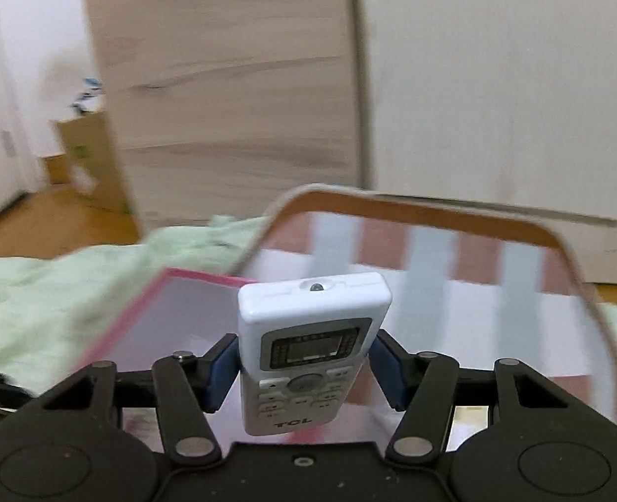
The distance from the white TCL remote at (310, 349) to the striped mat at (481, 270) is 423 millimetres.
Between the white TCL remote at (310, 349) and the striped mat at (481, 270), the greater distance from the camera belongs to the striped mat.
The distance from the camera to pixel (345, 192) is 496 millimetres.
Pixel (515, 231) sits deeper in the scene than pixel (285, 5), by 63 millimetres.
The real-world distance between pixel (360, 118) and pixel (345, 192) is approximately 103 millimetres.
